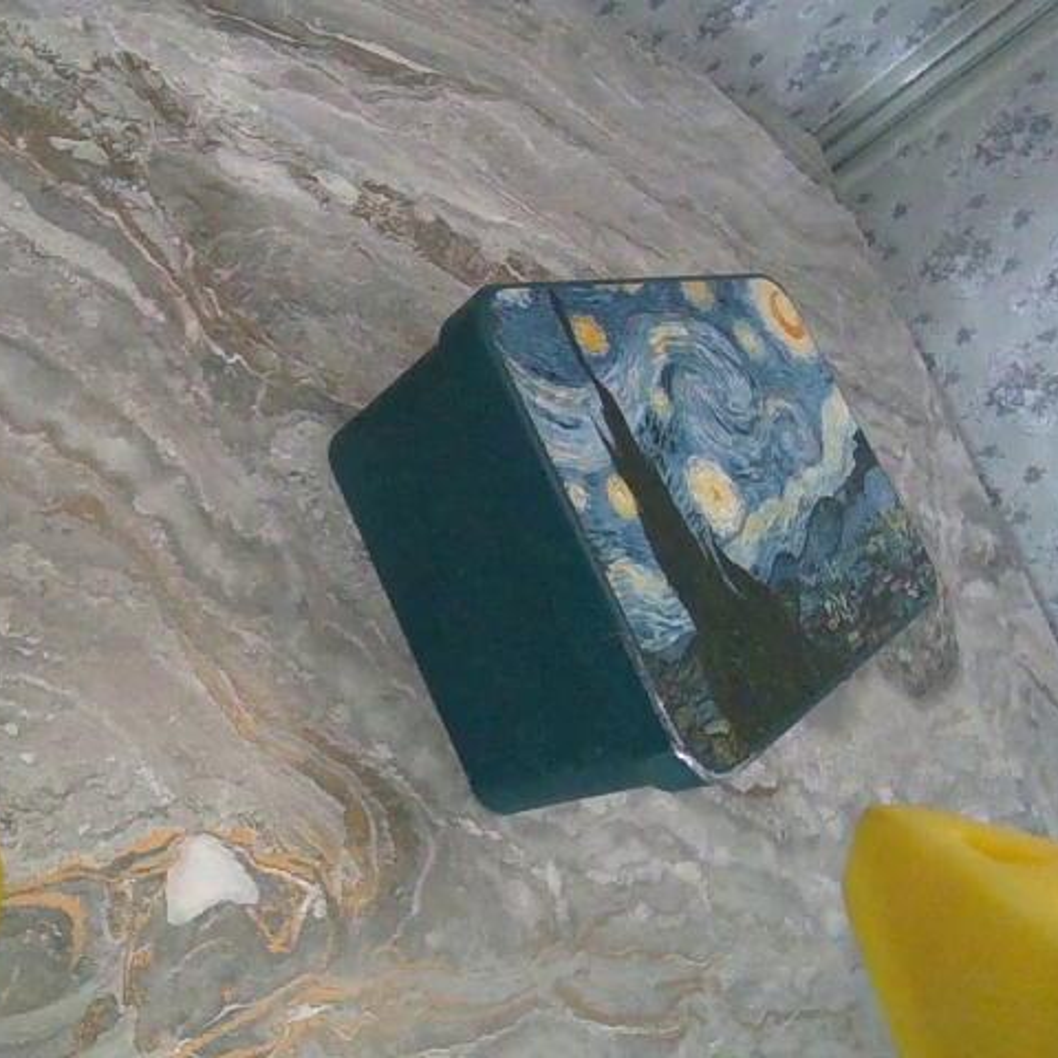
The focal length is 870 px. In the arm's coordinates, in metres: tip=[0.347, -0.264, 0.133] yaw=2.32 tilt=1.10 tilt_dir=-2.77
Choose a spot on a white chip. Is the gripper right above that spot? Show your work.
White chip: at (212, 878)
Spot straight below the gripper: (92, 937)
Error right in the picture: about 0.024 m
Error up in the picture: about 0.013 m
Picture right, in the arm's axes = (cos(yaw), sin(yaw)) = (cos(2.32), sin(2.32)) = (-0.681, 0.732)
Picture up, in the arm's axes = (-sin(yaw), cos(yaw)) = (-0.732, -0.681)
Move = error right * picture right + error up * picture up = 0.024 * (-0.681, 0.732) + 0.013 * (-0.732, -0.681) = (-0.026, 0.009) m
Goal = tip + move = (0.347, -0.264) + (-0.026, 0.009) = (0.321, -0.255) m
Length of the move = sqrt((-0.026)^2 + 0.009^2) = 0.028 m
Lined up (within 0.02 m)? 0.028 >= 0.02, so no
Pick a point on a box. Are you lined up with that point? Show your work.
Box: at (662, 530)
Spot straight below the gripper: (92, 937)
Error right in the picture: about 0.099 m
Error up in the picture: about 0.091 m
Picture right, in the arm's axes = (cos(yaw), sin(yaw)) = (cos(2.32), sin(2.32)) = (-0.681, 0.732)
Picture up, in the arm's axes = (-sin(yaw), cos(yaw)) = (-0.732, -0.681)
Move = error right * picture right + error up * picture up = 0.099 * (-0.681, 0.732) + 0.091 * (-0.732, -0.681) = (-0.134, 0.010) m
Goal = tip + move = (0.347, -0.264) + (-0.134, 0.010) = (0.213, -0.254) m
Length of the move = sqrt((-0.134)^2 + 0.010^2) = 0.134 m
Lined up (within 0.02 m)? 0.134 >= 0.02, so no
